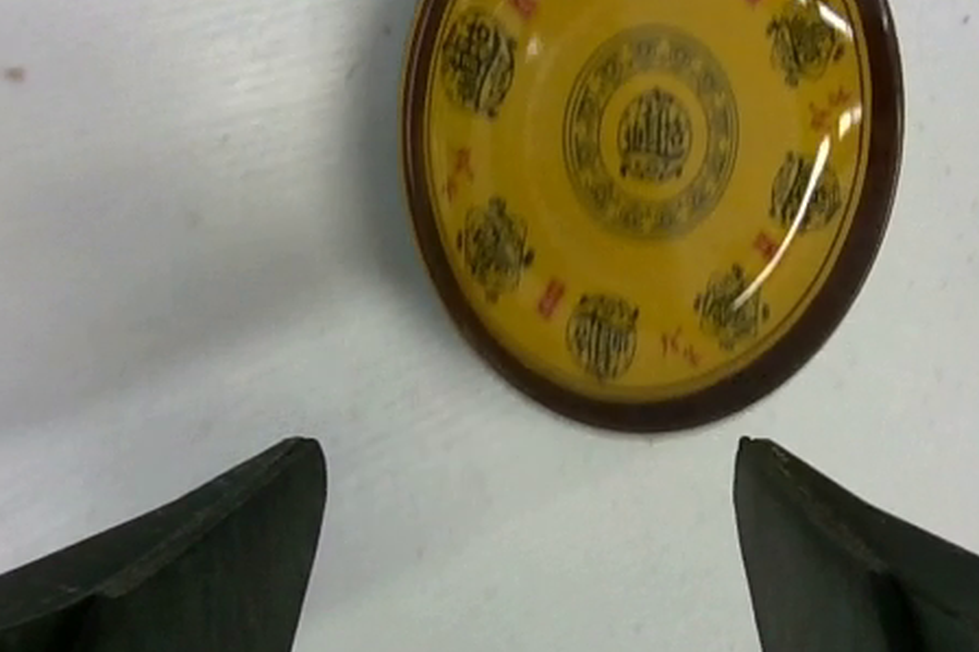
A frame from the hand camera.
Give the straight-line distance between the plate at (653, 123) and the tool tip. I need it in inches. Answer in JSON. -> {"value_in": 4.4}
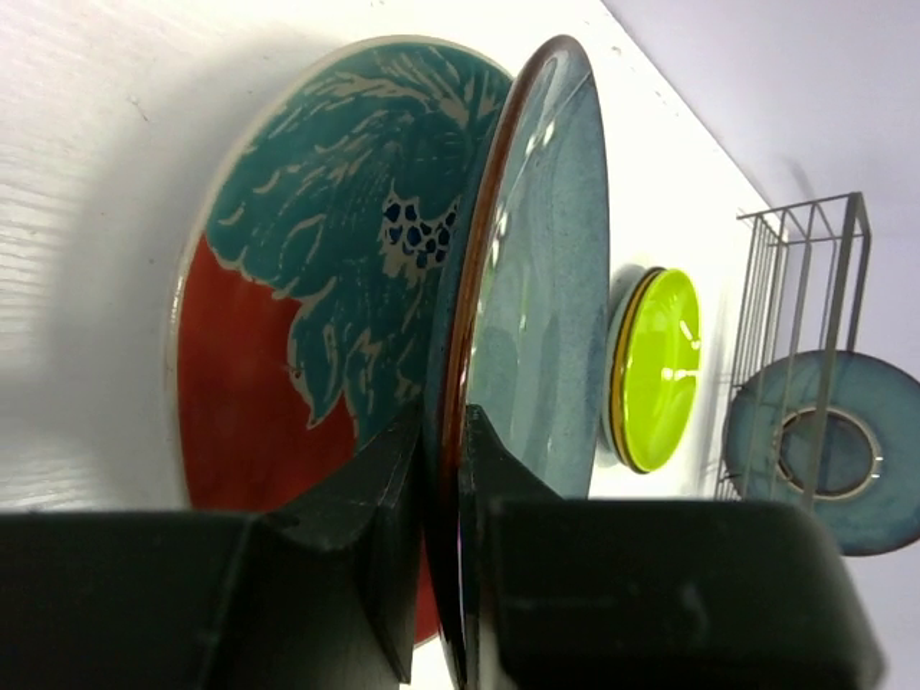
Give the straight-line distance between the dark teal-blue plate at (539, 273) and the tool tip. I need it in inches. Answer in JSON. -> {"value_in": 3.7}
